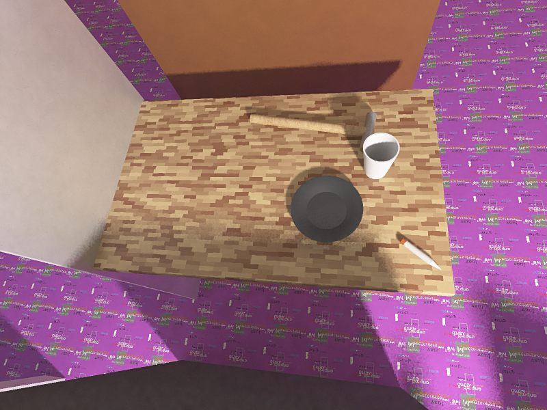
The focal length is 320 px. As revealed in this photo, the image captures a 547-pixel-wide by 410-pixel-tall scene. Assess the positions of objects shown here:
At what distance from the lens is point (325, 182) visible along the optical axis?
79.9cm

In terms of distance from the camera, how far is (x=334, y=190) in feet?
2.607

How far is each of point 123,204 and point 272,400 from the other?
0.651 meters

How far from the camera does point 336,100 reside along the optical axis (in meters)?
0.902

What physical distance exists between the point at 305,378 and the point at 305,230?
0.743 m

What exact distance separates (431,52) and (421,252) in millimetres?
1541

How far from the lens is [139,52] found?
2.190 m

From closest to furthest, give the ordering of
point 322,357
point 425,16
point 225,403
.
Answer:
point 225,403, point 425,16, point 322,357

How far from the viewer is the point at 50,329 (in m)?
1.551

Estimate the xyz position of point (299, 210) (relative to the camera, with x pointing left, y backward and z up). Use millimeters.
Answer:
(-65, -785, -14)

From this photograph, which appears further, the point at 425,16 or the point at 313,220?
the point at 425,16

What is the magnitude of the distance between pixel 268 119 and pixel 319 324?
90.6cm

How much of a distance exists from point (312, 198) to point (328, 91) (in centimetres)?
58.9

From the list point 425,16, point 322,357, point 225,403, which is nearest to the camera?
point 225,403

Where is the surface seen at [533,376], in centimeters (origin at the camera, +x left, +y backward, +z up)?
(-95.2, -116.2, -62.7)

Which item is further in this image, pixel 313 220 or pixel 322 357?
pixel 322 357

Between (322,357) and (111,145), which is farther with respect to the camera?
(322,357)

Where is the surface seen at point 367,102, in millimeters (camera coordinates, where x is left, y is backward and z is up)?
(-261, -883, 286)

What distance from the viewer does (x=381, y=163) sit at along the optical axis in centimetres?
70.0

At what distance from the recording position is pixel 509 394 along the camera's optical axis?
1.155 metres

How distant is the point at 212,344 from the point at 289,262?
0.854m

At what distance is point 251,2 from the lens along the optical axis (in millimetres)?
901

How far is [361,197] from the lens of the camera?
76.1cm
